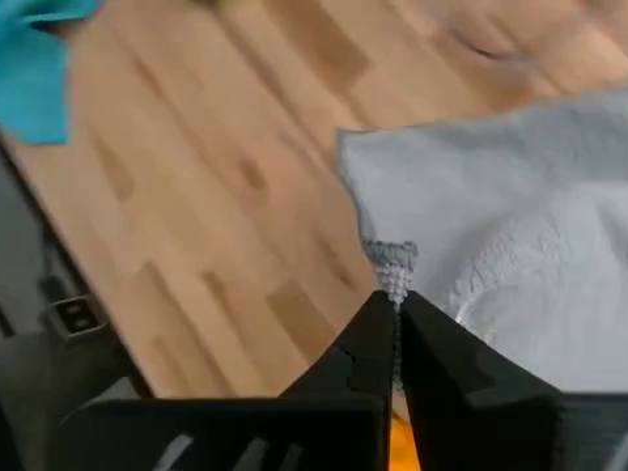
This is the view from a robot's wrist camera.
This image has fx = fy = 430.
> I need the depth offset of the surface at <275, 118> relative to the surface at <414, 296>, please. Use cm.
29.9 cm
> Check if the surface at <623, 128> is closer to camera than the surface at <123, 357>. Answer yes or no.
Yes
> Say how far the surface at <267, 380> is from the surface at <123, 357>. Use cm.
19.1 cm
